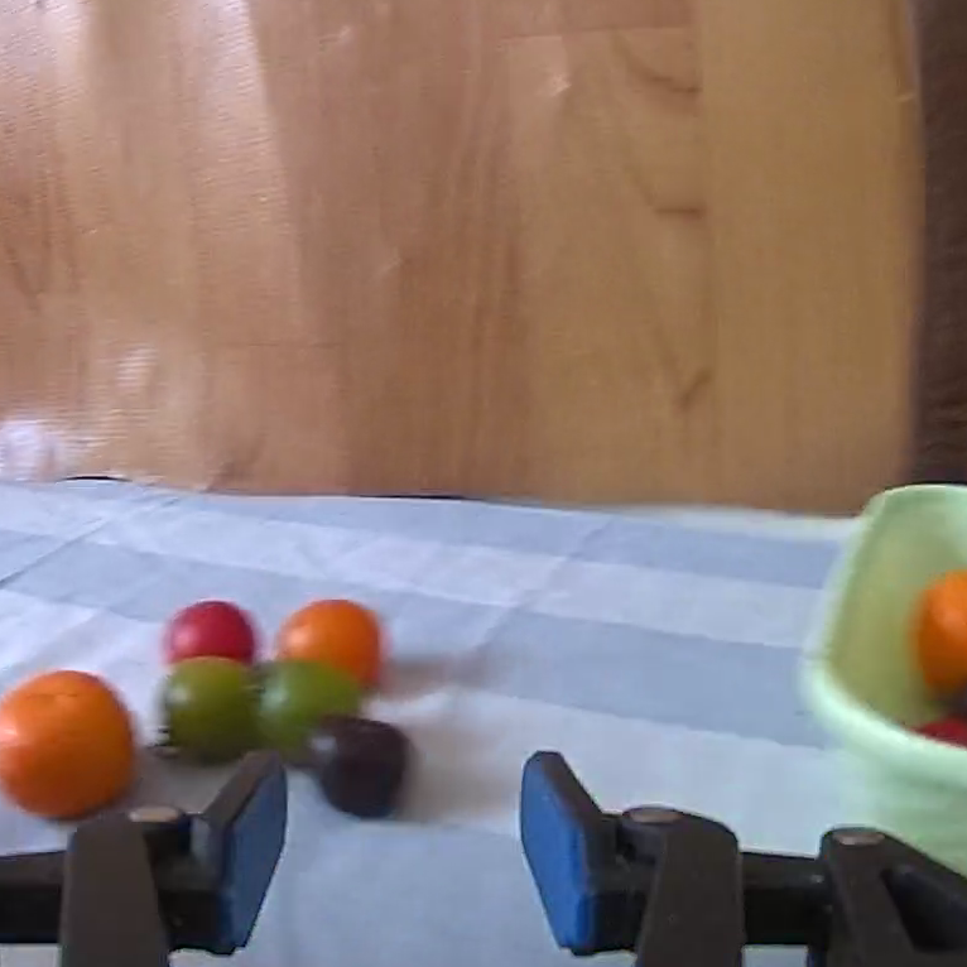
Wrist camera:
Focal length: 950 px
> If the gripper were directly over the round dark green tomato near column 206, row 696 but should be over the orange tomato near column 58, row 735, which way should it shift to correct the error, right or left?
Left
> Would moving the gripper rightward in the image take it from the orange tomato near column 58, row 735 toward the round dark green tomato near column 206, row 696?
Yes
